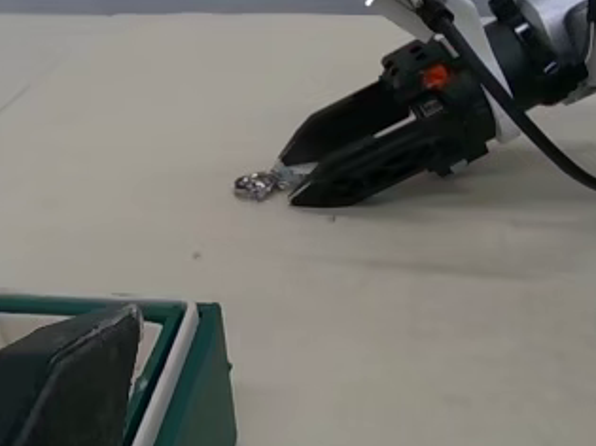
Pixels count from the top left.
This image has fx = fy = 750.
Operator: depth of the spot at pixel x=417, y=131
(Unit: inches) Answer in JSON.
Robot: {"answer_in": 13.5}
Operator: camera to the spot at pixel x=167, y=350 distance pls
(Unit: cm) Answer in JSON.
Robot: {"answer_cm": 20.0}
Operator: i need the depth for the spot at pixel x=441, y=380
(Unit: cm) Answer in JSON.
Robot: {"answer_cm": 26.5}
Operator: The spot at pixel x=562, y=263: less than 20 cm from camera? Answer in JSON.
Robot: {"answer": false}
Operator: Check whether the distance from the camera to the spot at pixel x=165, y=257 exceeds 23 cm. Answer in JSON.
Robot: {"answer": true}
